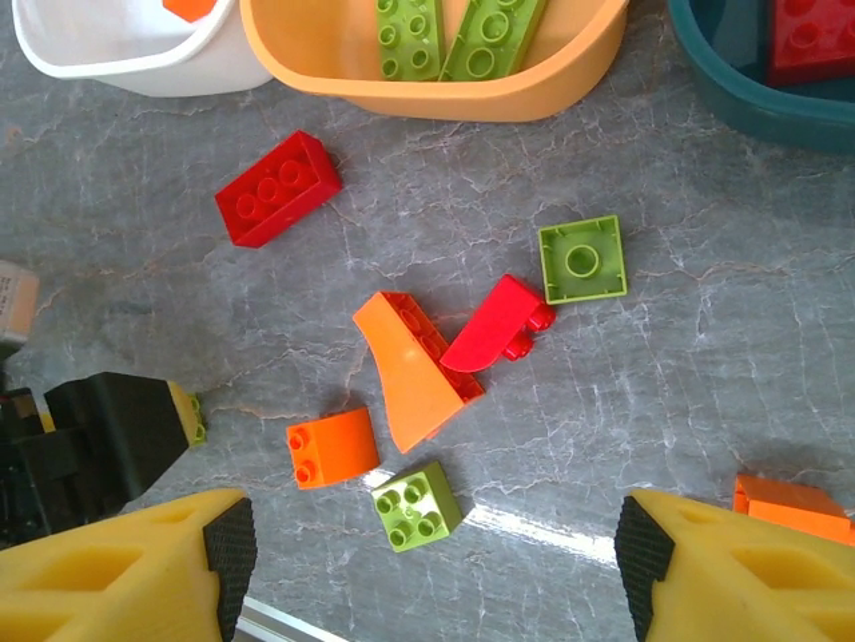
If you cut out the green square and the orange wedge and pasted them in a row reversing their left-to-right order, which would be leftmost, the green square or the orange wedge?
The green square.
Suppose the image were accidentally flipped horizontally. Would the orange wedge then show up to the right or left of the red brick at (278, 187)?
Left.
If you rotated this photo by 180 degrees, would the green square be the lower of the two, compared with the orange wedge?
Yes.
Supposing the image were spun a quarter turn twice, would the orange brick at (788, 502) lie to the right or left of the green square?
Left.
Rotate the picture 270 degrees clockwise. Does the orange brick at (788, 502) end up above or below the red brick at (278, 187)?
Above.
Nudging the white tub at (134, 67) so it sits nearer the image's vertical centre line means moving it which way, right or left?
Right.
